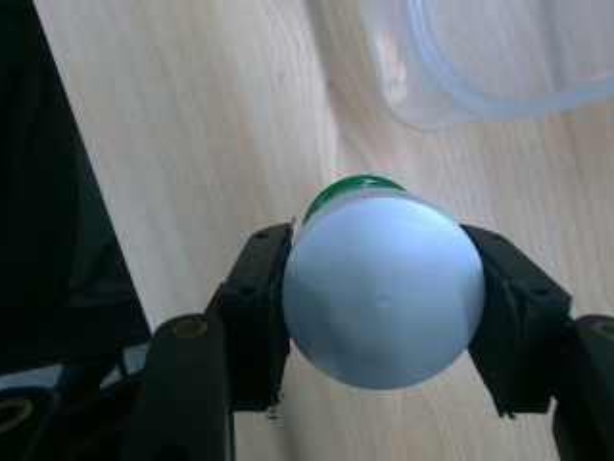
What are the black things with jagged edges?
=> They are the fingers of a gripper.
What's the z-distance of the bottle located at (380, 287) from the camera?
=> ~79mm
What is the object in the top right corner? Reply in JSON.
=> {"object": "clear plastic container"}
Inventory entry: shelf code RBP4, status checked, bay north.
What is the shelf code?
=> The shelf code is RBP4.
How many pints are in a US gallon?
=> There are 8 pints in a US gallon.
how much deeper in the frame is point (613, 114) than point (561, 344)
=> ~151mm
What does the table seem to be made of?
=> The table seems to be made of light wood or a wood-look laminate.
